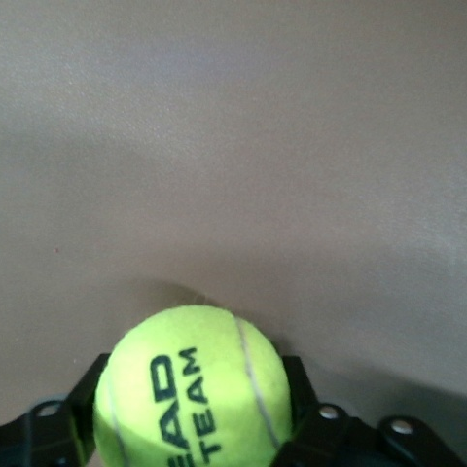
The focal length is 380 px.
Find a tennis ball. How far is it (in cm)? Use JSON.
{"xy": [193, 391], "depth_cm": 10.8}
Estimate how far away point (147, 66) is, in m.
0.145
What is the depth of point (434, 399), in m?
0.156
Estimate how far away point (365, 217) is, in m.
0.149
